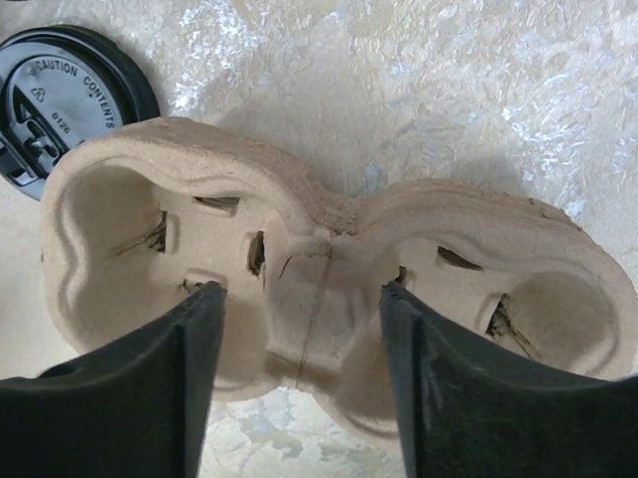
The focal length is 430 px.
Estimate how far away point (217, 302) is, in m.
0.136
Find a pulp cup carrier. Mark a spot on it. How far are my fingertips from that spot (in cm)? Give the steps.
Where the fingertips would meet: pixel (301, 290), depth ≈ 15.0 cm
Pulp cup carrier: pixel (493, 249), depth ≈ 13.4 cm
Forward = object depth − fingertip depth = 13.4 − 15.0 = -1.6 cm
Right of the fingertips ≈ 6.0 cm
Down from the fingertips ≈ -1.4 cm
Total distance = √(forward² + right² + down²) = √((-1.6)² + 6.0² + (-1.4)²) = 6.4 cm
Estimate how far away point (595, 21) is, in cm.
17.6
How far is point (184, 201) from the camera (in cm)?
19.3
